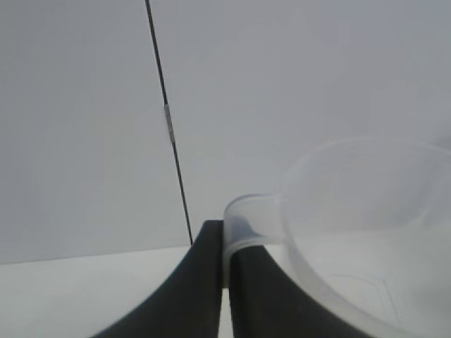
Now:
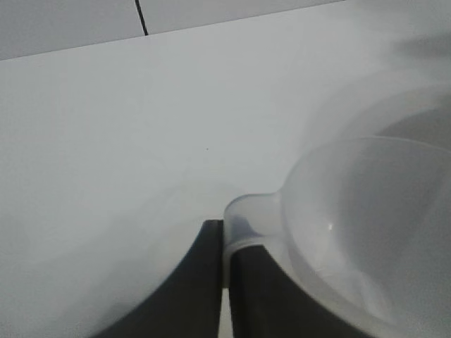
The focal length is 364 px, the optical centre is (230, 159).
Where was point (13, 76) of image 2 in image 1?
[79, 278]
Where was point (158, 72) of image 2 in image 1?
hidden
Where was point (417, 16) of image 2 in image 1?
[426, 256]
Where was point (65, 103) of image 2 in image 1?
[116, 315]
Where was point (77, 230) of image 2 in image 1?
out of view
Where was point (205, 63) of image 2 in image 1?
hidden
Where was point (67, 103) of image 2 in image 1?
[118, 315]
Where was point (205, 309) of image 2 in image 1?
on the gripper
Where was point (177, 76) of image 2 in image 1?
hidden
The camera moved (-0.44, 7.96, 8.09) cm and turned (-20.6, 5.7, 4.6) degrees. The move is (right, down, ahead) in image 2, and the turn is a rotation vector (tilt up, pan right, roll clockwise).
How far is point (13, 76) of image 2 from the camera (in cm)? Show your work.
Match in image 1: (79, 278)
Lens distortion: small
Corrected for the turn = (79, 278) rotated by (20.6, -5.7, -4.6) degrees = (49, 158)
Disparity in y = 158 − 76 = 82 px
Pixels from centre = 158 − 159 = -1 px
Depth = (focal length × move down − pixels from centre × move ahead) / disparity = (364 × 7.96 − (-1) × 8.09) / 82 = (2897.44 − (-8.09)) / 82 = 2905.53 / 82 = 35.4 cm
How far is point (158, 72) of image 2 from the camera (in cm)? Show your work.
Match in image 1: hidden, so can't triangulate
Depth by eye ≈ 34.3 cm
